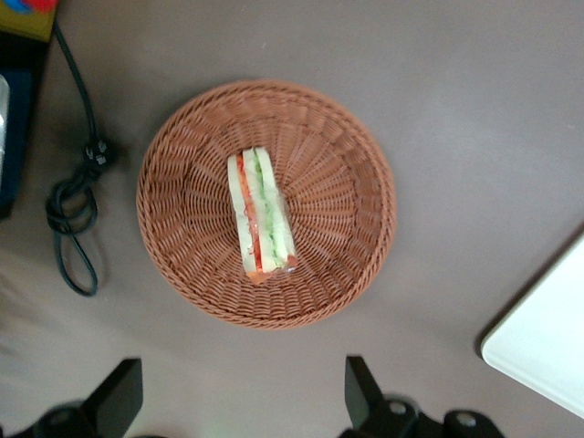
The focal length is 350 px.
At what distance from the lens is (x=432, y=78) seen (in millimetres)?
402

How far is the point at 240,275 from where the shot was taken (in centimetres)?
47.3

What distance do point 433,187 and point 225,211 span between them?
262 mm

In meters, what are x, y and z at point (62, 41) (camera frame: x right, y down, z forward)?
(-0.261, -0.205, 0.397)

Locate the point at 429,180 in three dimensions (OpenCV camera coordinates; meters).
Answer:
(0.167, -0.054, 0.439)

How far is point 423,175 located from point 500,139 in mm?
97

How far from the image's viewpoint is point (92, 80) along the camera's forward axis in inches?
16.24

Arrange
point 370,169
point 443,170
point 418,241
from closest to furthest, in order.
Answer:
point 370,169 < point 443,170 < point 418,241

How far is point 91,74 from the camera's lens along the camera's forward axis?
1.346ft

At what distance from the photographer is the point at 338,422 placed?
1.854 feet

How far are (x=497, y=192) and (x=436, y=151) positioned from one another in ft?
0.318

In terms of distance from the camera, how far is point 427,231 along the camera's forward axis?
460mm

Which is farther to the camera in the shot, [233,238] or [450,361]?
[450,361]

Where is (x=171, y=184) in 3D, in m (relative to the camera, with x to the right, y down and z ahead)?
(-0.146, -0.046, 0.419)

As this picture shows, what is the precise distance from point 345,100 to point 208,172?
18.4 cm

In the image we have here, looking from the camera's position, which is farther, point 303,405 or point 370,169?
point 303,405

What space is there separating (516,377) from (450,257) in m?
0.225

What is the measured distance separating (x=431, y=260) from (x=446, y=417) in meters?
0.400

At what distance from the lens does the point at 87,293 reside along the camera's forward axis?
0.498 m

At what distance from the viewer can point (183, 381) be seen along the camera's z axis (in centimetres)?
54.8

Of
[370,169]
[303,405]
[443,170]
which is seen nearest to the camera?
[370,169]

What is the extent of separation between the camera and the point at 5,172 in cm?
41.0

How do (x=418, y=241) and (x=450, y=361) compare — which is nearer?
(x=418, y=241)
